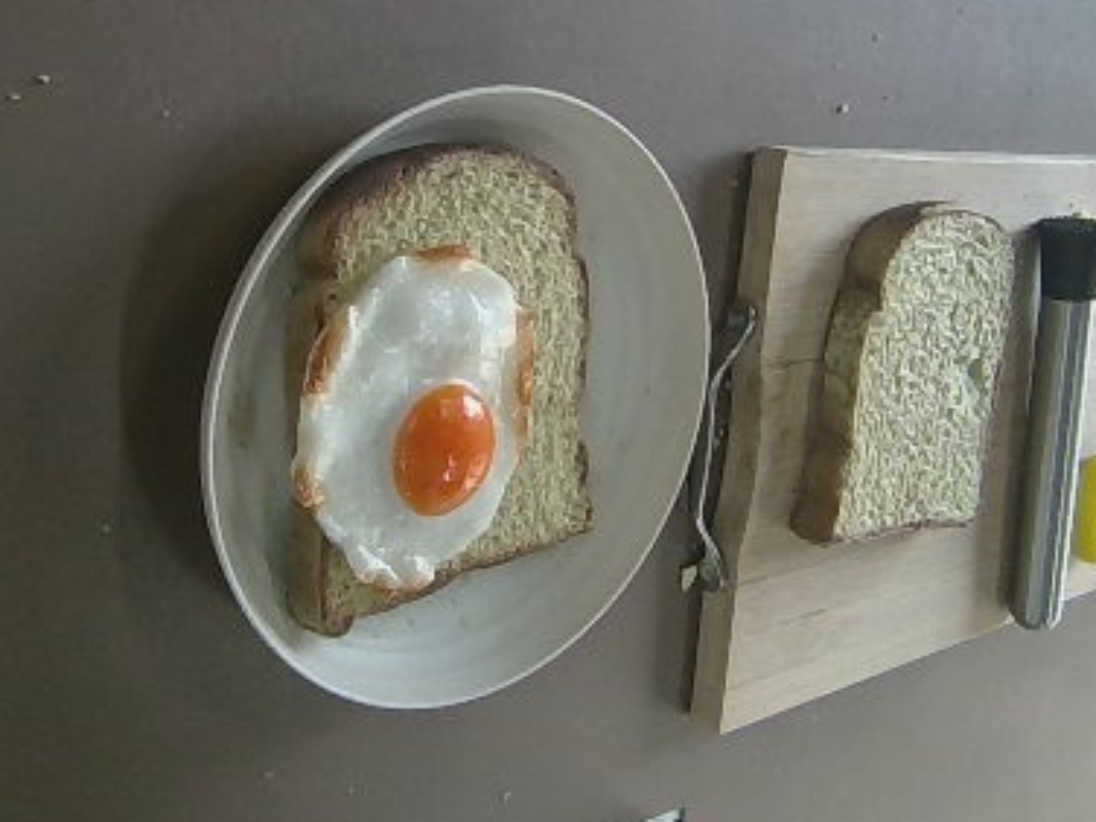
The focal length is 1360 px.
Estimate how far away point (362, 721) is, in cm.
44.4
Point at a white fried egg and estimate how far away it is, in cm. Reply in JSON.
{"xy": [418, 368], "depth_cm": 39.6}
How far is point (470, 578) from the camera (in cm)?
45.8
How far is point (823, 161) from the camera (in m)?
0.53
